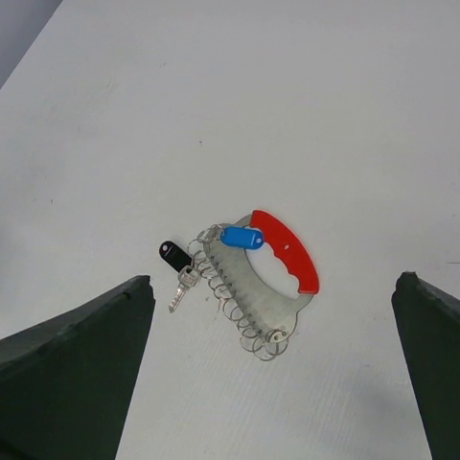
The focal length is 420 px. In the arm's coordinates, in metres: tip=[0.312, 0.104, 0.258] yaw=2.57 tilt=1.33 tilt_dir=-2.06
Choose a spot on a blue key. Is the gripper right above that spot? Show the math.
Blue key: pixel (238, 237)
Where the gripper would land: (370, 366)
Error right in the picture ≈ -0.127 m
Error up in the picture ≈ 0.140 m
Picture right, in the arm's axes = (cos(yaw), sin(yaw)) = (cos(2.57), sin(2.57)) = (-0.841, 0.541)
Picture up, in the arm's axes = (-sin(yaw), cos(yaw)) = (-0.541, -0.841)
Move = error right × picture right + error up × picture up = -0.127 × (-0.841, 0.541) + 0.140 × (-0.541, -0.841) = (0.031, -0.186) m
Goal = tip + move = (0.312, 0.104) + (0.031, -0.186) = (0.343, -0.082) m
Distance to move = √(0.031² + (-0.186)²) = 0.189 m
Lined up (within 0.02 m)? 0.189 ≥ 0.02, so no
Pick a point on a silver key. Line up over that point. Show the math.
Silver key: pixel (187, 277)
Where the gripper would land: (370, 366)
Error right in the picture ≈ -0.187 m
Error up in the picture ≈ 0.103 m
Picture right, in the arm's axes = (cos(yaw), sin(yaw)) = (cos(2.57), sin(2.57)) = (-0.841, 0.541)
Picture up, in the arm's axes = (-sin(yaw), cos(yaw)) = (-0.541, -0.841)
Move = error right × picture right + error up × picture up = -0.187 × (-0.841, 0.541) + 0.103 × (-0.541, -0.841) = (0.102, -0.188) m
Goal = tip + move = (0.312, 0.104) + (0.102, -0.188) = (0.414, -0.084) m
Distance to move = √(0.102² + (-0.188)²) = 0.214 m
Lined up already (within 0.02 m)? 0.214 ≥ 0.02, so no
